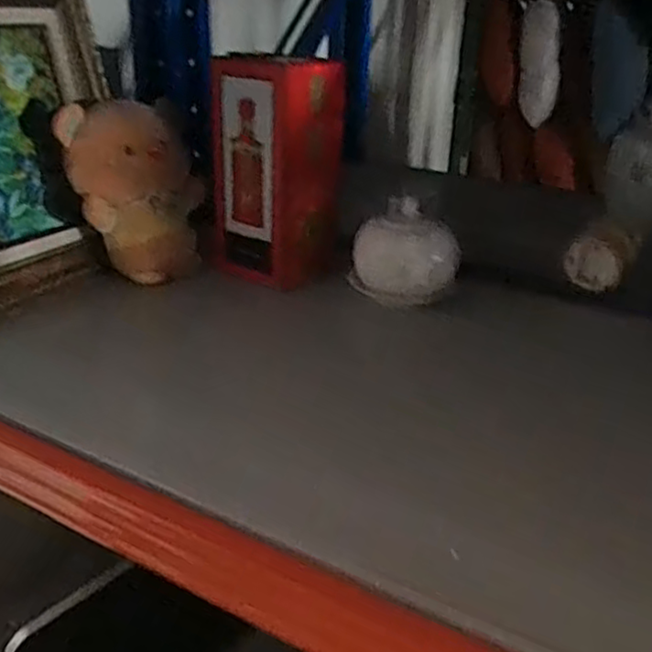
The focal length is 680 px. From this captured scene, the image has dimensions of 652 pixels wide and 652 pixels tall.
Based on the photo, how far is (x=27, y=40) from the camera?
0.859m

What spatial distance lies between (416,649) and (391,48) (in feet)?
4.993

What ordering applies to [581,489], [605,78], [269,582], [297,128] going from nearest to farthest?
[297,128], [581,489], [269,582], [605,78]

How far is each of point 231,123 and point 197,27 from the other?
0.402m

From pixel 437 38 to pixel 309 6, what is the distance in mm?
813

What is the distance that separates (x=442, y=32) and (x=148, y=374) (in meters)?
1.716

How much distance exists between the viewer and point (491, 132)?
7.837ft

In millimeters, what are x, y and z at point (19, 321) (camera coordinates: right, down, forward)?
(-363, -5, 809)

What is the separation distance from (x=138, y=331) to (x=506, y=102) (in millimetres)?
1820

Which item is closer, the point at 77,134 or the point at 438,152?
the point at 77,134

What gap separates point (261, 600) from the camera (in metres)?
1.055

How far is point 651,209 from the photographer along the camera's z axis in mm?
1071

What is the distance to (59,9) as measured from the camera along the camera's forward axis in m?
0.884

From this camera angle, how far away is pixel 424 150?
2.251m

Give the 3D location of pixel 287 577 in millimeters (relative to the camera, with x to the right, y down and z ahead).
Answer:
(-59, 392, 1064)

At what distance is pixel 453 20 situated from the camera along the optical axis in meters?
2.233

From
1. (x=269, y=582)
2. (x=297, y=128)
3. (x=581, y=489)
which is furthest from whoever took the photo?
(x=269, y=582)

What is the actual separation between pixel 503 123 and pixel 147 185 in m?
1.782

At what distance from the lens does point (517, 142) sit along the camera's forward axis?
234.9cm

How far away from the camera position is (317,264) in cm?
95.0

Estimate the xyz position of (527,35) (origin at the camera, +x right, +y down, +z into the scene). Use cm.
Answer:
(65.4, -94.5, 221.7)

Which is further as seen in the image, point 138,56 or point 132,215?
point 138,56

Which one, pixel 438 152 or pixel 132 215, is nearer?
pixel 132 215
